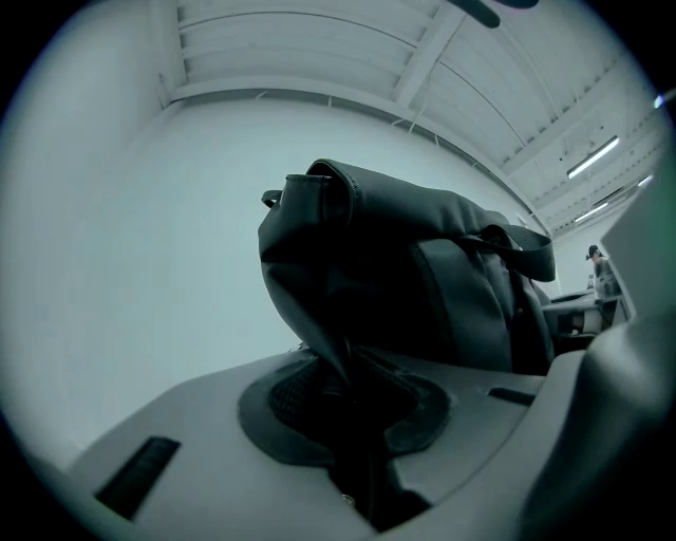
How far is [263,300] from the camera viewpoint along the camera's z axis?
459 millimetres

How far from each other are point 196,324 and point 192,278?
15.1cm

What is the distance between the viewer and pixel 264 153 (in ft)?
2.067

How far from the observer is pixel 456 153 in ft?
4.312

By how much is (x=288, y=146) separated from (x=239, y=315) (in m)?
0.819

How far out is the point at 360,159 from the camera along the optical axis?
2.560ft

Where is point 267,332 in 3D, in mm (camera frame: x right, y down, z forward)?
(-211, 184, 435)

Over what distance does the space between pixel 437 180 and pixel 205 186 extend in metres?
1.379

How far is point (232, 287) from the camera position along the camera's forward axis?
444 millimetres

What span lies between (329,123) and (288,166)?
22.57 inches

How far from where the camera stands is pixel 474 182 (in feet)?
3.963

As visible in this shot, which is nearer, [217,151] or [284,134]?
[217,151]

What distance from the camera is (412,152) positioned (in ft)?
3.227

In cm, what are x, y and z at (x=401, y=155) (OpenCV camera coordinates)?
(43.5, -79.2, 91.9)

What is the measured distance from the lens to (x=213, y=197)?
0.505 metres

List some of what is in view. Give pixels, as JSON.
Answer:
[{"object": "backpack", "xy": [423, 308]}]

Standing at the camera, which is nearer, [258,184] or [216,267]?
[216,267]

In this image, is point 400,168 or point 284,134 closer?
point 284,134
